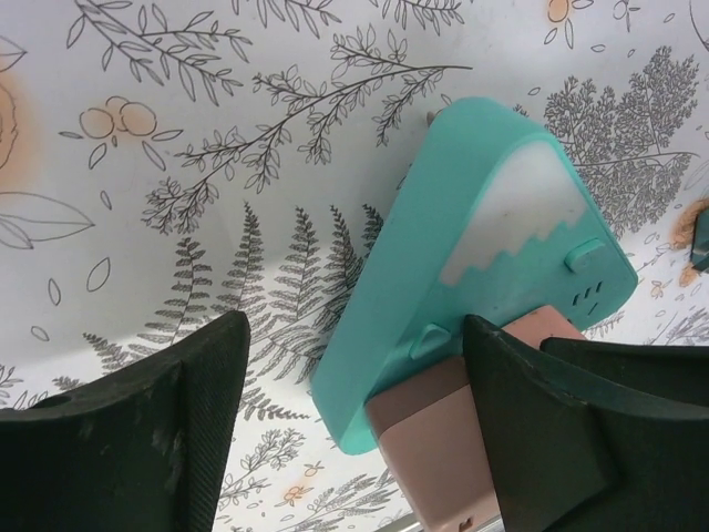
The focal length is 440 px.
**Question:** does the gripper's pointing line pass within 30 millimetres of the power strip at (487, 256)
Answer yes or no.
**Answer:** no

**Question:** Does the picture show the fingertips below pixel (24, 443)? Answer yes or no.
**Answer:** no

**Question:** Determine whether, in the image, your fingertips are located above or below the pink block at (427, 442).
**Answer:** above

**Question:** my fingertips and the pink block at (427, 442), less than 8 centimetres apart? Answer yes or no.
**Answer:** yes

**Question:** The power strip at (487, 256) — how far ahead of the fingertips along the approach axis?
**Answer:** approx. 0.009 metres

